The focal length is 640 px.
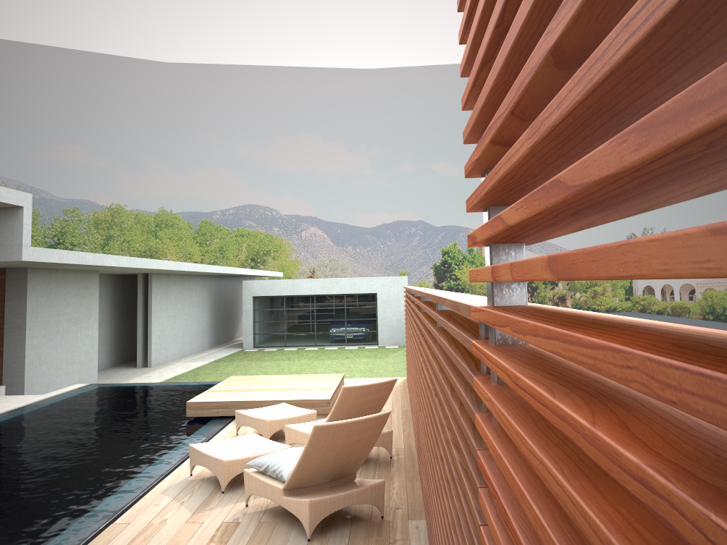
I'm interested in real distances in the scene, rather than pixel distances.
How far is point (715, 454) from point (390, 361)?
20.3 metres

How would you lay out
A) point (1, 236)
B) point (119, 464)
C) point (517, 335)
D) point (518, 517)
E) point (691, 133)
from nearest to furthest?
point (691, 133), point (517, 335), point (518, 517), point (119, 464), point (1, 236)

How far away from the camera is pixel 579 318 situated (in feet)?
3.03

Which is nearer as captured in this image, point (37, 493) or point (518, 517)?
point (518, 517)

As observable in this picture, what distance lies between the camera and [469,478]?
6.30 feet

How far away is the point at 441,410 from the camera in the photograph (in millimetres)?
2922

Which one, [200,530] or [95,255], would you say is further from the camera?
[95,255]

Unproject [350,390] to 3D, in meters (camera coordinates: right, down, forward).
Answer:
(-0.12, 1.14, 6.37)

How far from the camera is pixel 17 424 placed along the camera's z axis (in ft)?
29.9

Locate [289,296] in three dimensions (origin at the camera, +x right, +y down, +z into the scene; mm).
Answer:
(-3058, 968, 26557)

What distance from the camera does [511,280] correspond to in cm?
100

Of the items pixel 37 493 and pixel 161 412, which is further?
pixel 161 412

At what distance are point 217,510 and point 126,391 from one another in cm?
705

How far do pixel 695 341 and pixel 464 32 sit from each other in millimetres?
1141

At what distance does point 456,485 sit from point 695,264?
6.26 ft

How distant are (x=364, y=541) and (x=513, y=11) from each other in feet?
14.3

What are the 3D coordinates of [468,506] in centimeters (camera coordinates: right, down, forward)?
(31, 68, 194)

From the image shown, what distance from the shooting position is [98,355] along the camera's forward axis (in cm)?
2018

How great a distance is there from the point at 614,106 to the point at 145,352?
21.8 meters

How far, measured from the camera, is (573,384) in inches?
34.5

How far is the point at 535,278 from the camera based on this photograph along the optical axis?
833mm

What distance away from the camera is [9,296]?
13.6 meters

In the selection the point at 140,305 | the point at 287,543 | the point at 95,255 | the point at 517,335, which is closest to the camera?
the point at 517,335
